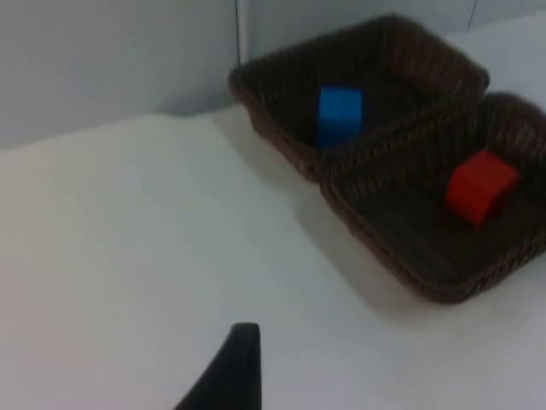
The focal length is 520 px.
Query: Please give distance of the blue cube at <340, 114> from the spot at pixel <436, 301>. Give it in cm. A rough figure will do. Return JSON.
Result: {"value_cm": 25}
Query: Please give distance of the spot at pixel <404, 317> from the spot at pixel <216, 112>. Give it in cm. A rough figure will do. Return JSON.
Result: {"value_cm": 37}
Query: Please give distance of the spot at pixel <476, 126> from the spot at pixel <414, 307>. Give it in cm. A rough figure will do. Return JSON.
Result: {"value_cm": 25}
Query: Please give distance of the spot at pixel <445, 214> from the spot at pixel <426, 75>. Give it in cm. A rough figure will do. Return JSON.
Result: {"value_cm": 23}
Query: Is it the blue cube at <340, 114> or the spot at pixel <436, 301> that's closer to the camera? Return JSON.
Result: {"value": "spot at pixel <436, 301>"}
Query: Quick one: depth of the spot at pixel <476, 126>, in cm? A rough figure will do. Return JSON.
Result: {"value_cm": 63}
